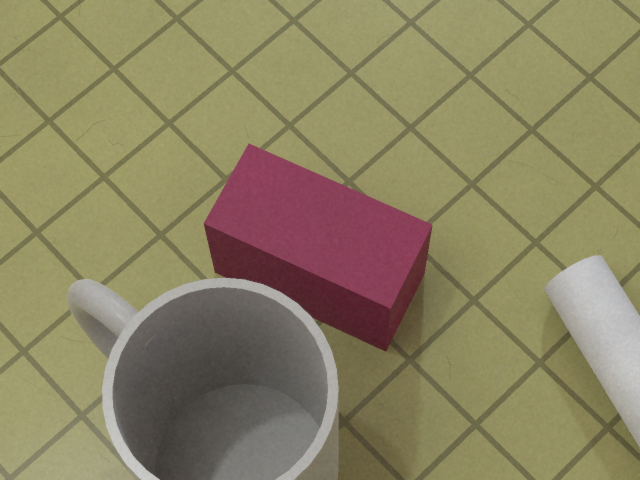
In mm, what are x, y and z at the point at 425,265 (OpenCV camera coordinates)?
(39, 10, 527)

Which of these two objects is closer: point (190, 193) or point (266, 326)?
point (266, 326)

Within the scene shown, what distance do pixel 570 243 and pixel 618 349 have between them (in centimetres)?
5.7

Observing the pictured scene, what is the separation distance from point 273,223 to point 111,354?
9.9 centimetres

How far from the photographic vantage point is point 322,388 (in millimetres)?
449

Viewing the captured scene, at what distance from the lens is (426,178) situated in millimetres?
552

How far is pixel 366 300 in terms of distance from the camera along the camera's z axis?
484mm

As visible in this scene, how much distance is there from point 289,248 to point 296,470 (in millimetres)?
109

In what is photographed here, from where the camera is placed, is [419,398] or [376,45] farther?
[376,45]

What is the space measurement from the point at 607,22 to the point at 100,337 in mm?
247

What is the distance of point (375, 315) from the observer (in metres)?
0.494

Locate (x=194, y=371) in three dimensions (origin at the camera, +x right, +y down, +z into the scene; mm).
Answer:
(-43, 46, 488)

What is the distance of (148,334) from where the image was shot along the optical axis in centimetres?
42.9

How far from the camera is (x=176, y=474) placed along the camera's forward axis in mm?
505

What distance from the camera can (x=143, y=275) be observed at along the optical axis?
538mm

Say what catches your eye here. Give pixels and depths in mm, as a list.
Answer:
- block [318,245]: 489 mm

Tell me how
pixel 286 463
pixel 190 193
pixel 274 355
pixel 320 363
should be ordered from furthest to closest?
1. pixel 190 193
2. pixel 286 463
3. pixel 274 355
4. pixel 320 363

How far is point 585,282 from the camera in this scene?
0.507 metres
